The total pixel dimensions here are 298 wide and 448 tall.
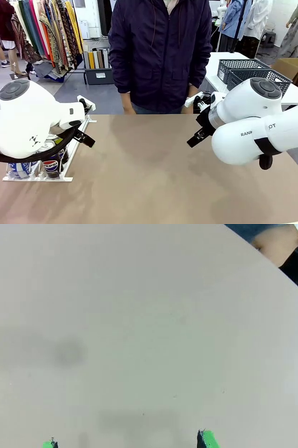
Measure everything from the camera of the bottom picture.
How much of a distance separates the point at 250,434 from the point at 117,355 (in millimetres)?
162

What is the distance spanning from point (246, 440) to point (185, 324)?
0.138m

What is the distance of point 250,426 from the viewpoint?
249 mm

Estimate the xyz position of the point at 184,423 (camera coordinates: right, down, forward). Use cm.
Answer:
(3.6, 8.6, 24.8)

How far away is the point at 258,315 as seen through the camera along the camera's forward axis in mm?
277

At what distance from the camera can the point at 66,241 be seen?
0.288 metres

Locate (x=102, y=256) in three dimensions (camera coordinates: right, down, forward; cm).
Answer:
(-5.1, -9.0, 28.4)

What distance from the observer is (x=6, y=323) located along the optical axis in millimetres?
263

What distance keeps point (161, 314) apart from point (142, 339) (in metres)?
0.033

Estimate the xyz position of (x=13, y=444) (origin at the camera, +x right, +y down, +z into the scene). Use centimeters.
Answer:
(-14.3, 11.4, 23.4)

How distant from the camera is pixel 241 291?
0.926 ft

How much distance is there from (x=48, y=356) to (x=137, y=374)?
0.309ft

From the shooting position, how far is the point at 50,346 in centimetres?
25.9

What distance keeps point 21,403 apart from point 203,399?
189 mm

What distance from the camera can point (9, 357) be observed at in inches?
10.02

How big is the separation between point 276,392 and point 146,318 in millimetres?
162

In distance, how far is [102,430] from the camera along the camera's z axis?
0.796 feet

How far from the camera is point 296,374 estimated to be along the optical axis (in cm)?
26.4
